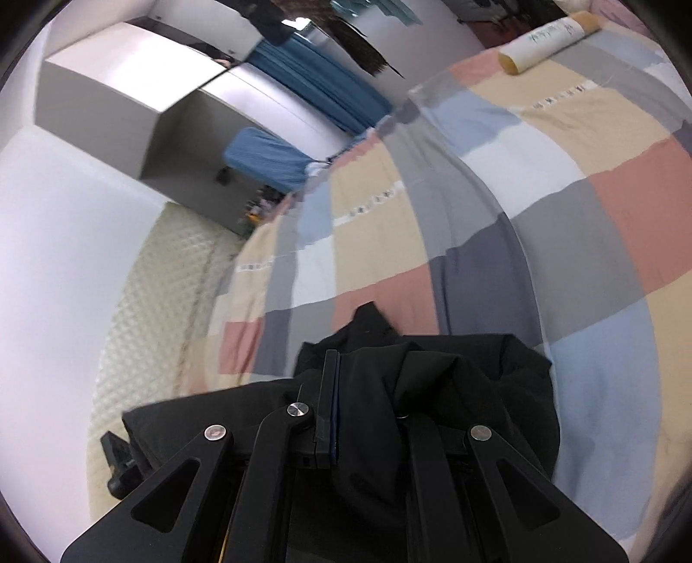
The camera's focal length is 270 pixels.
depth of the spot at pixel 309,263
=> 69.6 centimeters
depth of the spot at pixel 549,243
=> 24.9 centimeters
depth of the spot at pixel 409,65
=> 141.1 centimeters
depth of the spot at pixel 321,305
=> 59.6 centimeters
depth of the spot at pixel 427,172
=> 46.8 centimeters
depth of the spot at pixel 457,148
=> 42.1 centimeters
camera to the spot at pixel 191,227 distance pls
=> 115.0 centimeters
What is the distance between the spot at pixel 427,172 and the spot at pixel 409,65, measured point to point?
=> 174.8 centimeters
